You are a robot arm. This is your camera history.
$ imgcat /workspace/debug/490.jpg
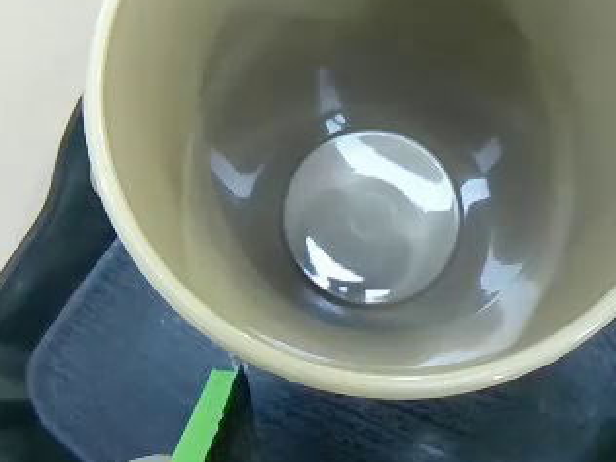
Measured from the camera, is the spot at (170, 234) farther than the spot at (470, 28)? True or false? false
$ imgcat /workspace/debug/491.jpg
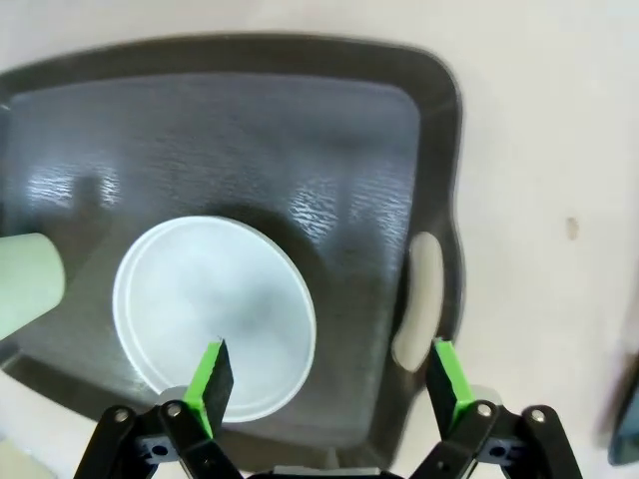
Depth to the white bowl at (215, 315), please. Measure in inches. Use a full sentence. The depth of the white bowl at (215, 315) is 7.9 in.
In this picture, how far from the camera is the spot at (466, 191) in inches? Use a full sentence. The scene depth at the spot at (466, 191) is 8.2 in.
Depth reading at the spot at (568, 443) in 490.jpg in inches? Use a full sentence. The camera sees the spot at (568, 443) in 490.jpg at a depth of 9.4 in.
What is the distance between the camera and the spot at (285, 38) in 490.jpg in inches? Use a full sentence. The estimated depth of the spot at (285, 38) in 490.jpg from the camera is 5.7 in.
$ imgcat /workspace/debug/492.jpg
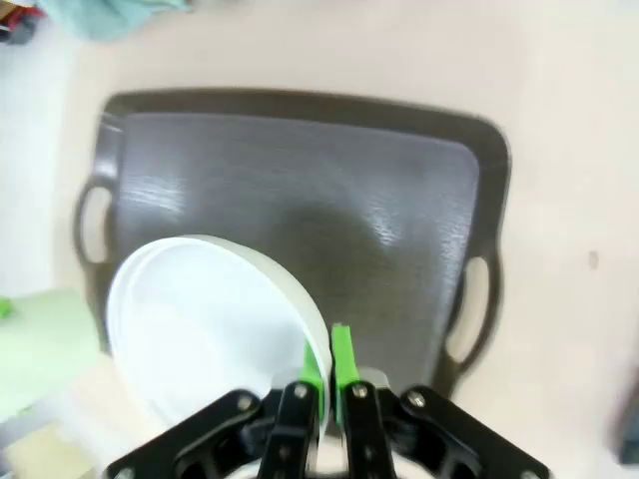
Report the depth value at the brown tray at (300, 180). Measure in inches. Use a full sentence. The camera sees the brown tray at (300, 180) at a depth of 11.6 in.
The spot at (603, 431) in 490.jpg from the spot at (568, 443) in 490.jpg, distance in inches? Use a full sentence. Measured point to point, the spot at (603, 431) in 490.jpg and the spot at (568, 443) in 490.jpg are 0.6 in apart.
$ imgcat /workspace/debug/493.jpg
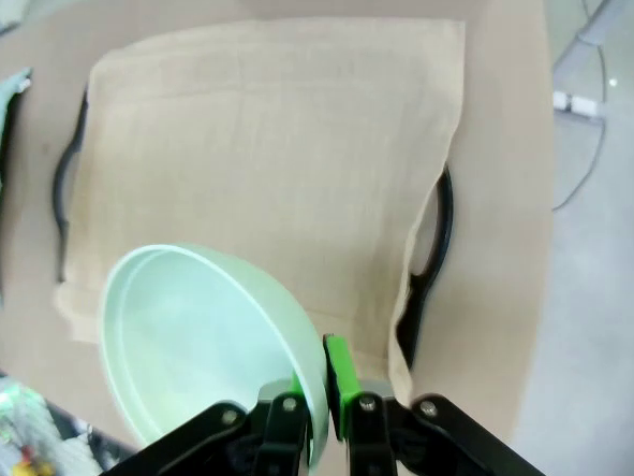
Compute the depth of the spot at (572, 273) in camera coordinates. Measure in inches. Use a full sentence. In this image, the depth of the spot at (572, 273) is roughly 41.9 in.
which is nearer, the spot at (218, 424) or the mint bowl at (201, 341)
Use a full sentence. Weighing the spot at (218, 424) against the mint bowl at (201, 341) for camera distance, the nearer is the spot at (218, 424).
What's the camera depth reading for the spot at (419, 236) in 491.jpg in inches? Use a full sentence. The camera is separated from the spot at (419, 236) in 491.jpg by 8.1 in.
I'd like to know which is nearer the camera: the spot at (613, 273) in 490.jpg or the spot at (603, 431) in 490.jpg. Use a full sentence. Between the spot at (613, 273) in 490.jpg and the spot at (603, 431) in 490.jpg, the lens is nearest to the spot at (613, 273) in 490.jpg.
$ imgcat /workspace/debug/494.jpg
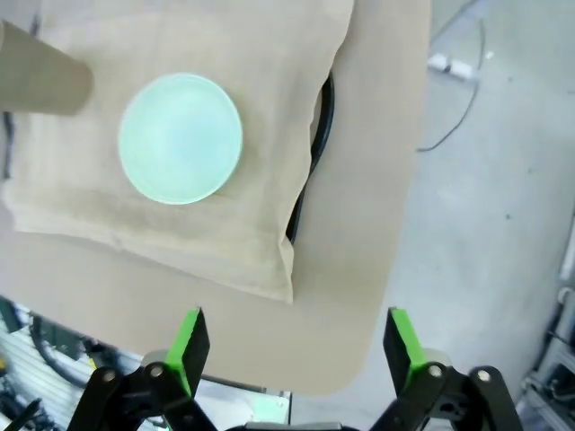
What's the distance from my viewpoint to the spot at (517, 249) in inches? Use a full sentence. The range from the camera to the spot at (517, 249) is 47.6 in.
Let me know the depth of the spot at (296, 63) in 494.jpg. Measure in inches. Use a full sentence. The distance between the lens and the spot at (296, 63) in 494.jpg is 11.5 in.
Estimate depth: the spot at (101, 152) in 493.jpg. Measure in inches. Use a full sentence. The spot at (101, 152) in 493.jpg appears at a camera distance of 15.3 in.
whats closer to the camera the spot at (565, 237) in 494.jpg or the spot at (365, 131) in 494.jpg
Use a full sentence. Looking at the spot at (565, 237) in 494.jpg and the spot at (365, 131) in 494.jpg, what sits nearer the lens is the spot at (365, 131) in 494.jpg.
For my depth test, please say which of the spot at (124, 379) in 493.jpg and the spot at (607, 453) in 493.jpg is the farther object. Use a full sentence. Of the spot at (124, 379) in 493.jpg and the spot at (607, 453) in 493.jpg, the more remote from the camera is the spot at (607, 453) in 493.jpg.
